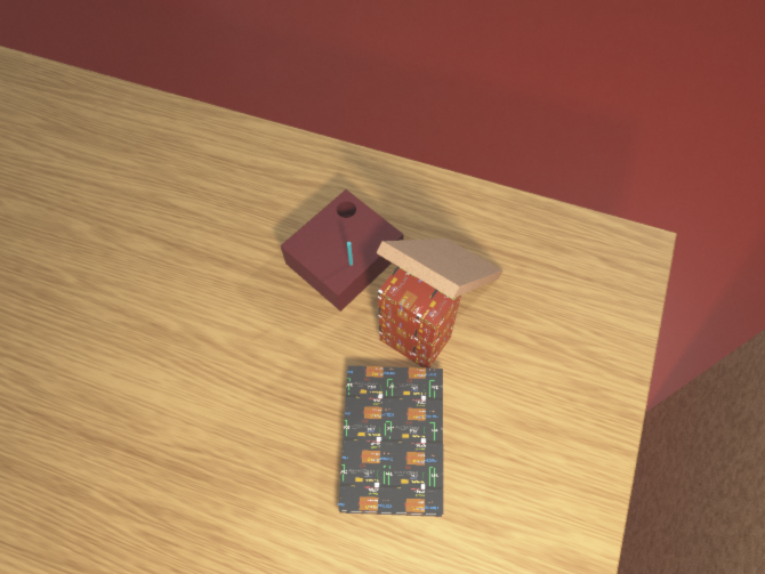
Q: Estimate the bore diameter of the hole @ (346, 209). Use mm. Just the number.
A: 27
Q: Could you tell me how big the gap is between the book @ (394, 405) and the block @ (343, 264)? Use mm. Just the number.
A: 85
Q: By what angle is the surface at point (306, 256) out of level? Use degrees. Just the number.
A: 0
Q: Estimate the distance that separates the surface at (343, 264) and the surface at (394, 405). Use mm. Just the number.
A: 194
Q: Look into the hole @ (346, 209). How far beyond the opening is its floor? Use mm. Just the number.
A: 32
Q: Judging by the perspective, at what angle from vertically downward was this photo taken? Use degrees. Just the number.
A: 27
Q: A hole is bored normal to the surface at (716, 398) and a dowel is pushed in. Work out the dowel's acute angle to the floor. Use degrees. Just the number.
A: 0
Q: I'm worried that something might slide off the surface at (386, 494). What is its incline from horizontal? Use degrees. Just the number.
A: 0
